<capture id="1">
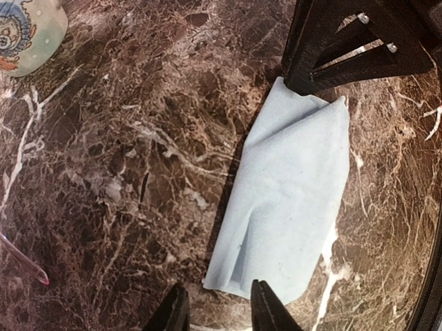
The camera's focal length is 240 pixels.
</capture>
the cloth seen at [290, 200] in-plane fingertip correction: right: 41mm, up: 15mm
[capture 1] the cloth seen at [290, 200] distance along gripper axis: 51mm
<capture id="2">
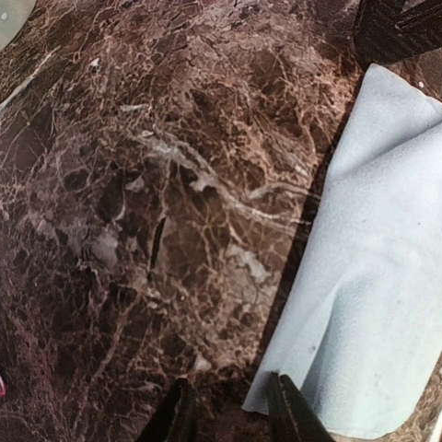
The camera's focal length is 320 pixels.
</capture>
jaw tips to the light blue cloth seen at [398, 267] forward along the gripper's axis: 19mm
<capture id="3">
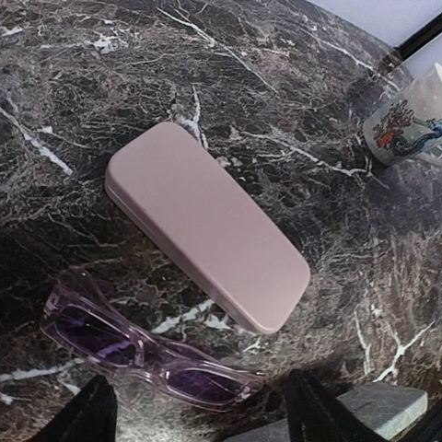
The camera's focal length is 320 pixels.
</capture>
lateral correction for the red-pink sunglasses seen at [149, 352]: left
